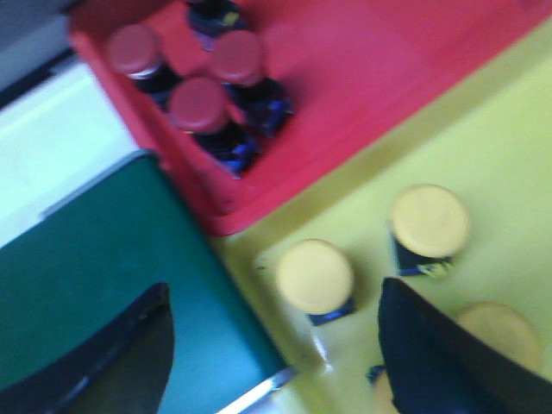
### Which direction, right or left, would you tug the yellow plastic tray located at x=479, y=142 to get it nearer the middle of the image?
Left

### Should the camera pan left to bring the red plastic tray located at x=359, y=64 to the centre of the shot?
No

